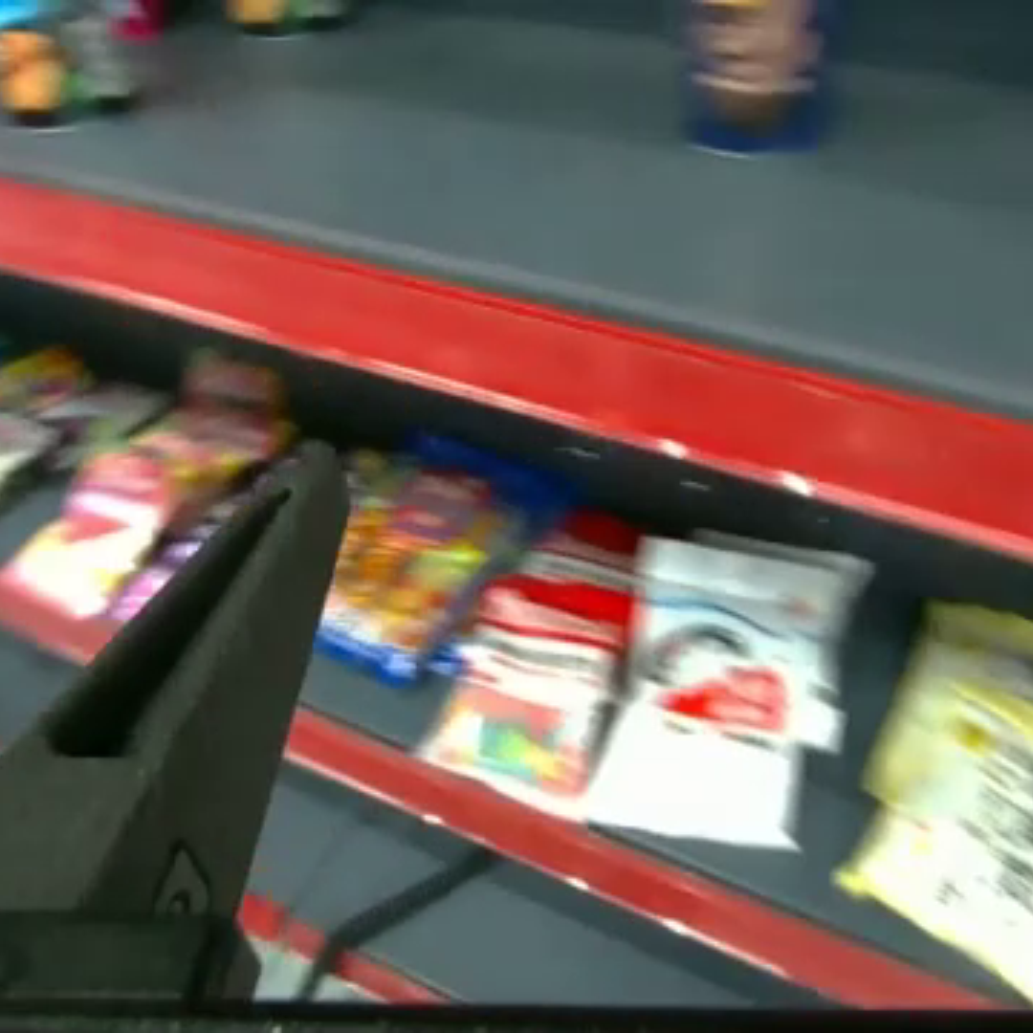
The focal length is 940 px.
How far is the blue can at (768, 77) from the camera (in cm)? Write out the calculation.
Real size: about 5.9 cm
Opposite edges: (690, 77), (824, 77)
Apparent size = 824 - 690 = 134 px
Depth = focal length * real size / apparent size = 940 * 5.9 / 134 = 41.4 cm
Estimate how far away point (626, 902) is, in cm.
64.0
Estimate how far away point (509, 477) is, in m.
0.829
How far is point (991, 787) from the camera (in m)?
0.622
